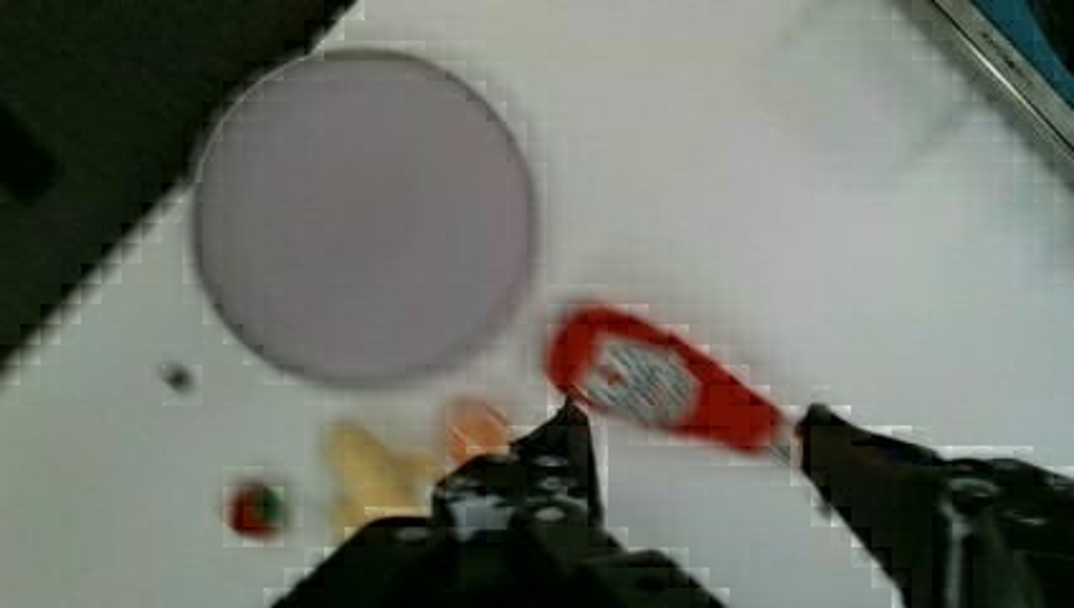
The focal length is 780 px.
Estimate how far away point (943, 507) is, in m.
0.12
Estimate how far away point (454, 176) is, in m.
0.55
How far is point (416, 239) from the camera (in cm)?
54.9
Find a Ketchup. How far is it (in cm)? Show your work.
Pixel: (664, 386)
Edge pixels: (552, 333), (787, 441)
Apparent span = √((787 - 552)² + (441 - 333)²) = 259 px
True span ≈ 18.1 cm
Depth = focal length × true span / apparent span = 780 × 18.1 / 259 = 54.5 cm
